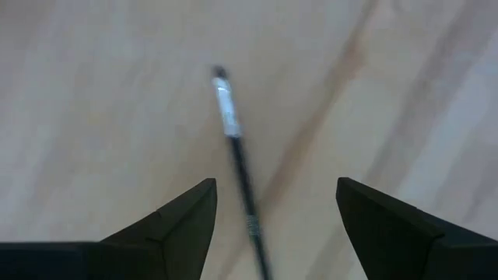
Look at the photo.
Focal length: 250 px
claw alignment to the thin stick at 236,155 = left by 0.7 in / up by 0.1 in
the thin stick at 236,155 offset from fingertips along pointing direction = 1.1 in
